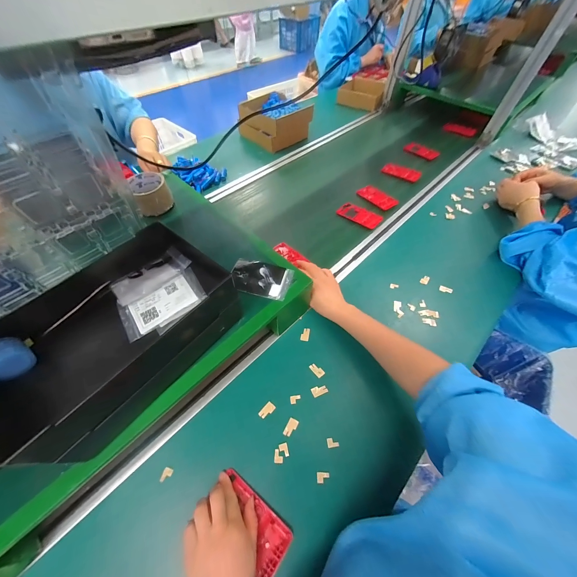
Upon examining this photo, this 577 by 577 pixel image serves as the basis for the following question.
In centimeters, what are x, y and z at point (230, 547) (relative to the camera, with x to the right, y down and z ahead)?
(-6.9, 30.6, 28.9)

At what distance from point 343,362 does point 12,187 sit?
0.479 metres

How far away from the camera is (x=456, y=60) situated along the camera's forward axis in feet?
3.853

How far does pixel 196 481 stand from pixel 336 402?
0.252m

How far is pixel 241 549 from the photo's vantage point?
292mm

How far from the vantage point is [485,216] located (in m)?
0.692

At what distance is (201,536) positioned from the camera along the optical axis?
0.290 m

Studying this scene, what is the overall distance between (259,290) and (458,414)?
313 mm

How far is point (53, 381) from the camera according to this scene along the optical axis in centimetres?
28.3

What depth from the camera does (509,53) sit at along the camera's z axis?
5.796 feet

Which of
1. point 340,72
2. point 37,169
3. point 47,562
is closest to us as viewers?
point 37,169

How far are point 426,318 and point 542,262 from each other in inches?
11.29

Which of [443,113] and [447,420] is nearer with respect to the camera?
[447,420]

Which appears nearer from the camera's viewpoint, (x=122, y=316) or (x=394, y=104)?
(x=122, y=316)

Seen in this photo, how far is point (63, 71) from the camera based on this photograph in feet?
0.556

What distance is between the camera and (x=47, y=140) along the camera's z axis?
201 mm

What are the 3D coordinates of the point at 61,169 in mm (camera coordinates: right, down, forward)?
(-210, -110, 228)

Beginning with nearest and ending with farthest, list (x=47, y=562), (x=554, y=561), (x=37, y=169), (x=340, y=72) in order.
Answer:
(x=554, y=561)
(x=37, y=169)
(x=47, y=562)
(x=340, y=72)

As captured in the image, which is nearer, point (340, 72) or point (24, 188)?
point (24, 188)

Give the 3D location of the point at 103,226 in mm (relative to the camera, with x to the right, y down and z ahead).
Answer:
(-238, -80, 315)

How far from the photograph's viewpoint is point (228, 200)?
75.0 centimetres

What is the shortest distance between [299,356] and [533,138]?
4.119 ft

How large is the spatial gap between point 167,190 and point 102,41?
12.99 inches
